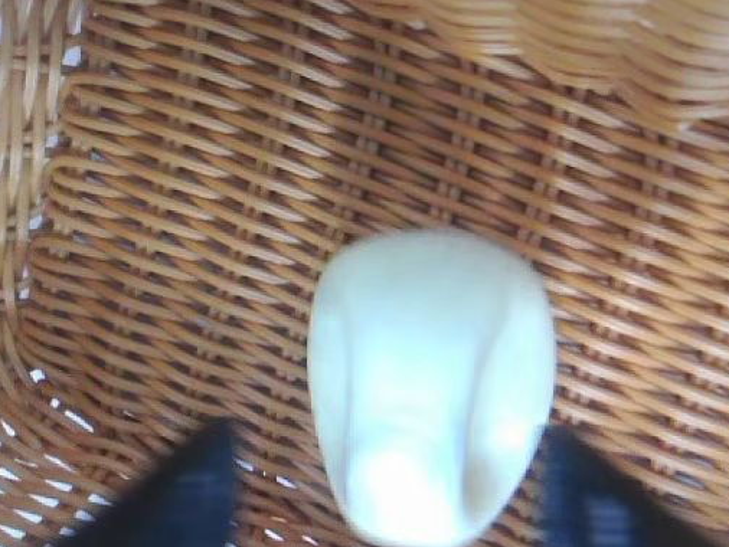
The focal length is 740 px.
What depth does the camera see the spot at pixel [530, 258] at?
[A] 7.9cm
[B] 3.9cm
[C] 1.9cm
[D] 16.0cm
D
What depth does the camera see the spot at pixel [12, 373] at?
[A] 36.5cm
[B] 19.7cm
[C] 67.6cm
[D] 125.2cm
B
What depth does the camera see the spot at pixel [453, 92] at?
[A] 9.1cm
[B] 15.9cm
B
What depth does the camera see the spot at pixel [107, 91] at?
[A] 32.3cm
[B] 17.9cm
B
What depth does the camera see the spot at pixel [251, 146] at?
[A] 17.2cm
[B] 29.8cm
A
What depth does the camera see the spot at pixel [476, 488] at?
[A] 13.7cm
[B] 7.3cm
A
